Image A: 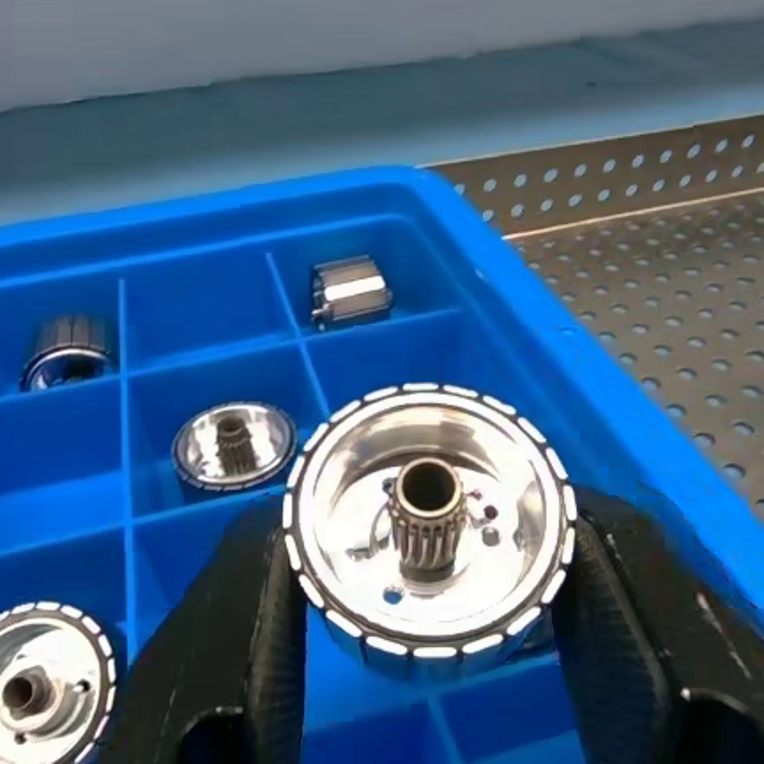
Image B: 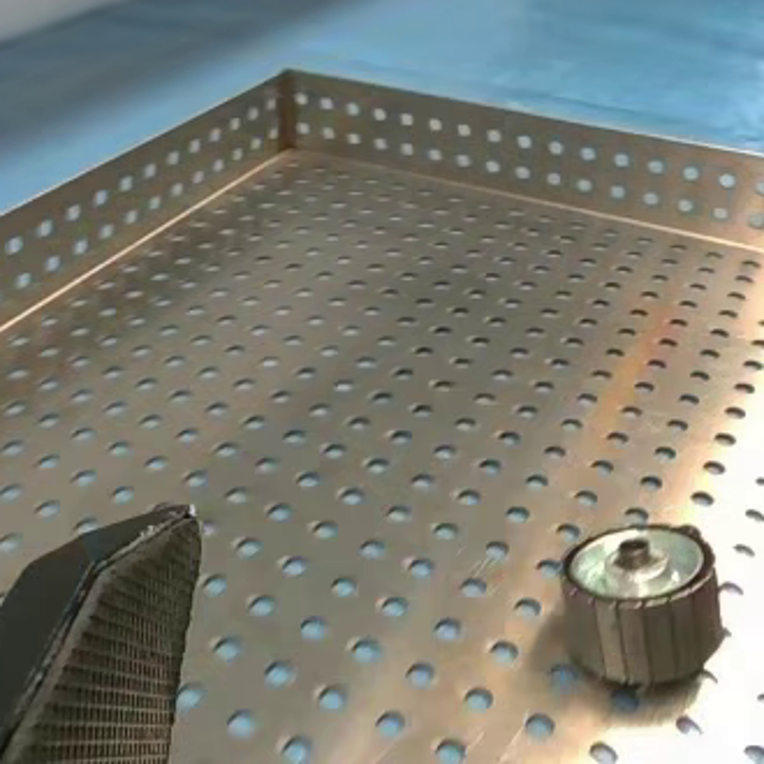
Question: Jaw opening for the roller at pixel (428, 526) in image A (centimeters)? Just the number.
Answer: 3.7

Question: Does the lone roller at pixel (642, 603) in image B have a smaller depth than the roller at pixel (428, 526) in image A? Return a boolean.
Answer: False

